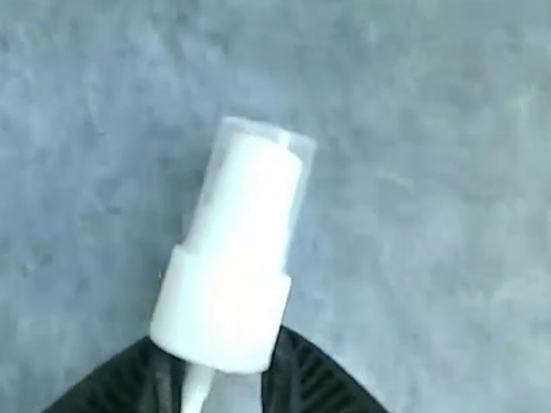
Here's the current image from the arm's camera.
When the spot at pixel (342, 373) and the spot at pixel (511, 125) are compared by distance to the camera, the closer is the spot at pixel (342, 373).
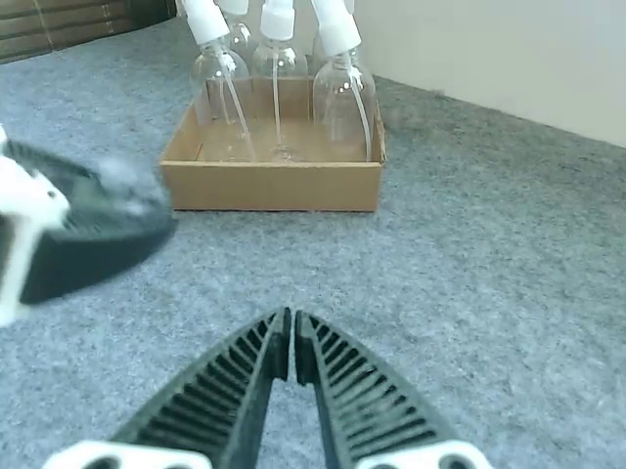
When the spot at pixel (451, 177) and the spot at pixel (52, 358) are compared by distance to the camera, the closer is the spot at pixel (52, 358).
